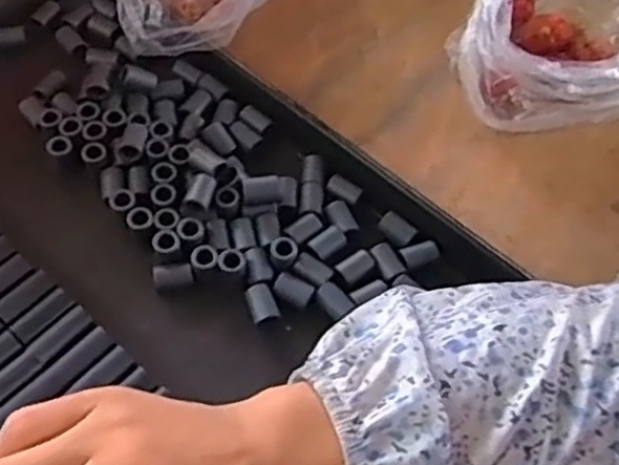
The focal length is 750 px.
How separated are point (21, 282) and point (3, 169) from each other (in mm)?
71

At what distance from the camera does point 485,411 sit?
31.6cm

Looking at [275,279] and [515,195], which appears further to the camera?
[515,195]

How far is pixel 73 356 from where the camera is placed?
1.185ft

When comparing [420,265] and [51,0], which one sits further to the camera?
[51,0]

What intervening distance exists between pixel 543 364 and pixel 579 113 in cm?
21.2

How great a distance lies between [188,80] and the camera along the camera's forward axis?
0.459 metres

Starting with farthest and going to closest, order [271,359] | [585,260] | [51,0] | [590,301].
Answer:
[51,0], [585,260], [271,359], [590,301]

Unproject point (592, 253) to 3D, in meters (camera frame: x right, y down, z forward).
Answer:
(0.161, 0.011, 0.442)

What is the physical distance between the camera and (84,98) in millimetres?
441

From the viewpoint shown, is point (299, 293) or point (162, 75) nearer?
point (299, 293)

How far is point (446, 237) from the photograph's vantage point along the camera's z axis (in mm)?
415

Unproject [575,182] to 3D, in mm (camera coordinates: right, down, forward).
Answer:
(159, -31, 461)

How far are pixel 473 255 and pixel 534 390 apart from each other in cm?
10.8

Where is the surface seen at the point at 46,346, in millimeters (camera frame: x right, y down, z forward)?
(-128, 55, 360)

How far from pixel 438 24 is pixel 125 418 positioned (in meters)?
0.366

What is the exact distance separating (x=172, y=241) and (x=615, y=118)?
0.957ft

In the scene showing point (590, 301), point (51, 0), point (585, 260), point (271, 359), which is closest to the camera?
point (590, 301)

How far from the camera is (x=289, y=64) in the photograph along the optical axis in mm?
492

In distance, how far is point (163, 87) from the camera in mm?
453

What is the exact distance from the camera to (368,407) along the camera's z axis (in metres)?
0.305

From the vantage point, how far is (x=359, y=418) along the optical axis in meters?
0.302

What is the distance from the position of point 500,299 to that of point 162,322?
16.8 cm
